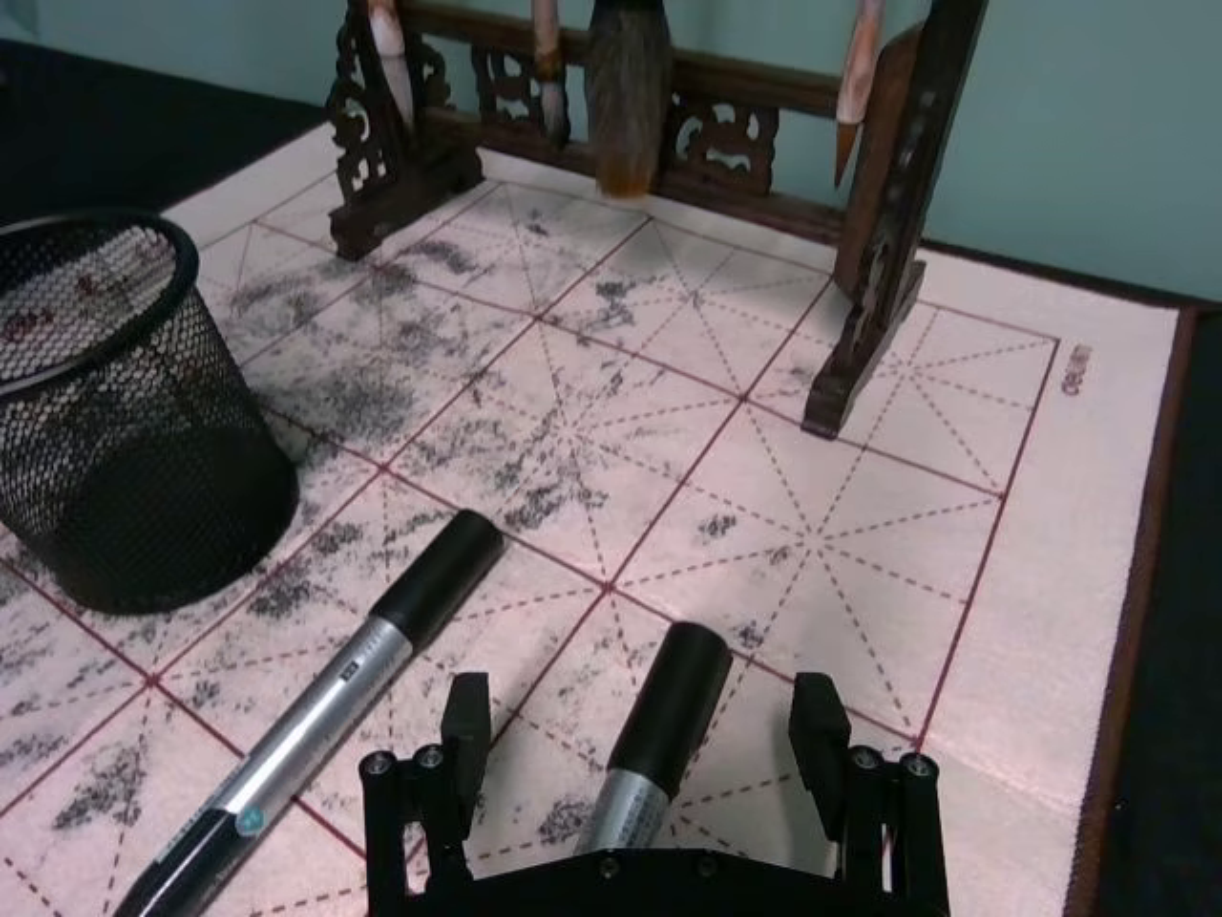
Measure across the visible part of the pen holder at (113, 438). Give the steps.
Real size: about 12.5 cm
Opposite edges: (149, 214), (149, 612)
Size in the image = 612 - 214 = 398 px
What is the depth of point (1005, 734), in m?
0.204
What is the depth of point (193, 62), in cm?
57.1
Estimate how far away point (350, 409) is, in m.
0.305
